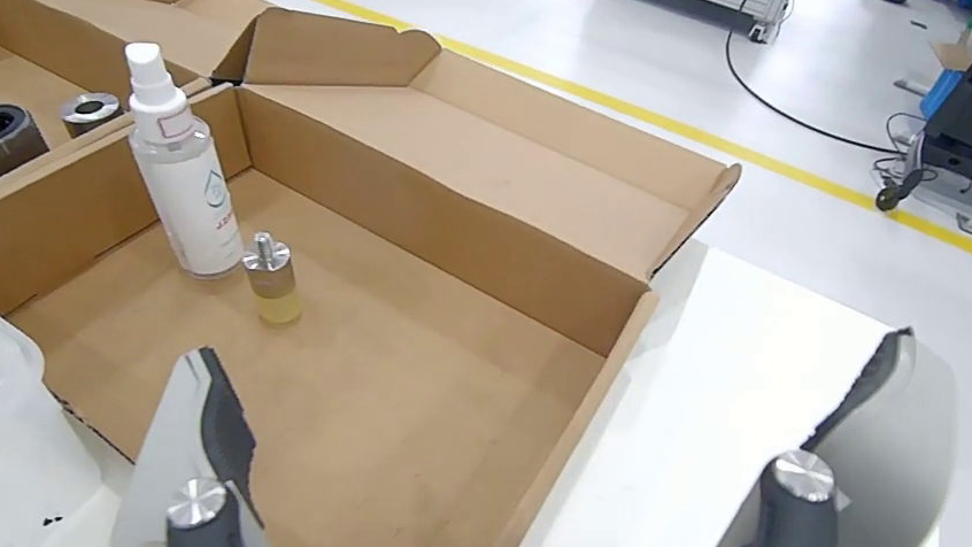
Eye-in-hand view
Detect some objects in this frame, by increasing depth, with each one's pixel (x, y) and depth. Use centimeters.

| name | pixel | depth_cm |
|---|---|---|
| white spray bottle | [175, 152] | 28.5 |
| small metal cylinder | [269, 269] | 30.6 |
| small metal cylinder | [84, 113] | 36.6 |

